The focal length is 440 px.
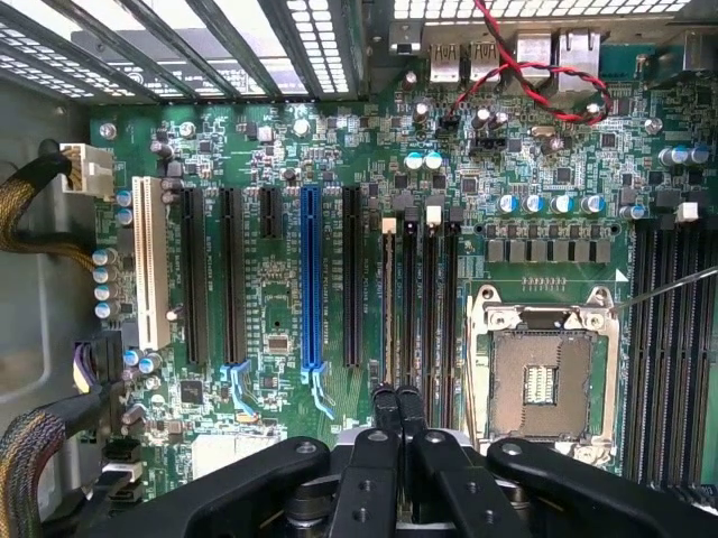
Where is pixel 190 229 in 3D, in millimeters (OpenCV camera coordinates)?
(-84, -22, 219)

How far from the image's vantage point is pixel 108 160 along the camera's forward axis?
0.221 meters

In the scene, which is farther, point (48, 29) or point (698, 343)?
point (698, 343)

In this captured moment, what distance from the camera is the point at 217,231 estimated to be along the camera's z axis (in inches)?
8.96

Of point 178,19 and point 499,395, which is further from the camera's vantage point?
point 499,395

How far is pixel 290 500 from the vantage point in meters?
0.096

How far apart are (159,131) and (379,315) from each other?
0.479 ft

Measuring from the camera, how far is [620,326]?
22.1cm

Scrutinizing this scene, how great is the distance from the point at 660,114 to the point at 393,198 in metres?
0.135

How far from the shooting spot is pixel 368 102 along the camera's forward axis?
0.715 feet

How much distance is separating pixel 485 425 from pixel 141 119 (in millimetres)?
236

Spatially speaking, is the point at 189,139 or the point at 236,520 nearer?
the point at 236,520

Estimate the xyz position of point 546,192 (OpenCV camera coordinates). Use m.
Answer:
(0.093, -0.040, 0.217)

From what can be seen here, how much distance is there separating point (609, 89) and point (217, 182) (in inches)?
7.82

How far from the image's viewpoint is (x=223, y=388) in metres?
0.234

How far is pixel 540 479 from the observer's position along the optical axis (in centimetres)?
9.3

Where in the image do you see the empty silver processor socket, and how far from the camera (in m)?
(543, 377), 0.224 m

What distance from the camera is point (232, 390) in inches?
8.61

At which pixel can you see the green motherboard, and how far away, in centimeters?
(281, 290), 22.9 centimeters
